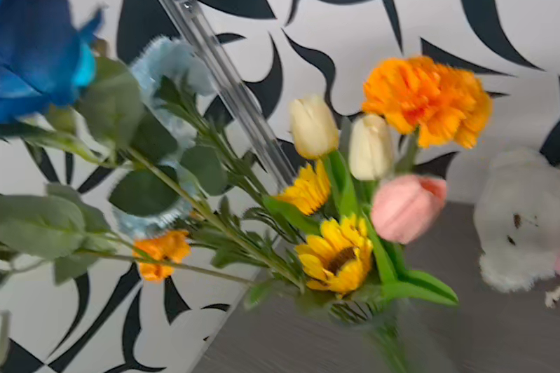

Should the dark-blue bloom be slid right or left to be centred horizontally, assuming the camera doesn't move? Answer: right
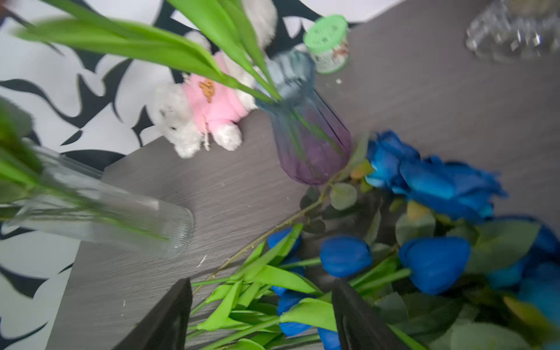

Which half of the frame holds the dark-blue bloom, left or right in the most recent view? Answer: right
